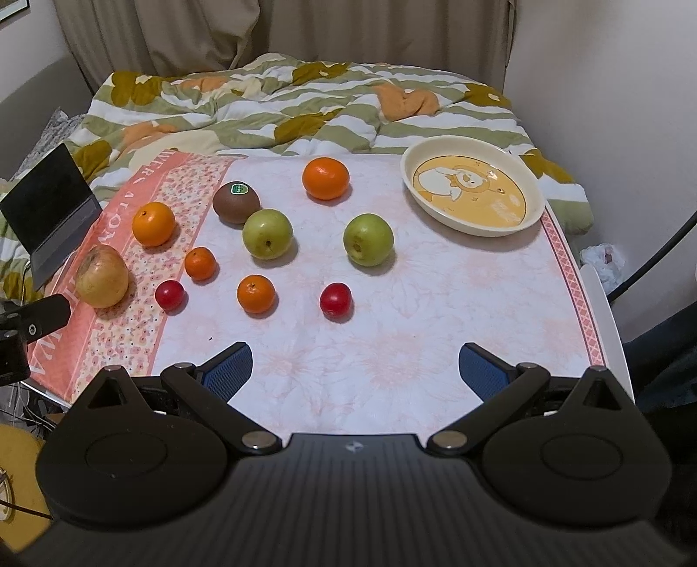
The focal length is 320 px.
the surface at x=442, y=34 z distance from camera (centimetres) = 118
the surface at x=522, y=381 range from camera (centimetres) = 8
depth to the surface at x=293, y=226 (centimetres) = 38
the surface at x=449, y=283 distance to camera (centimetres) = 33
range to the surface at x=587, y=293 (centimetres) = 30
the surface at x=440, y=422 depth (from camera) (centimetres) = 25
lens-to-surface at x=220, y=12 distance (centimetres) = 95
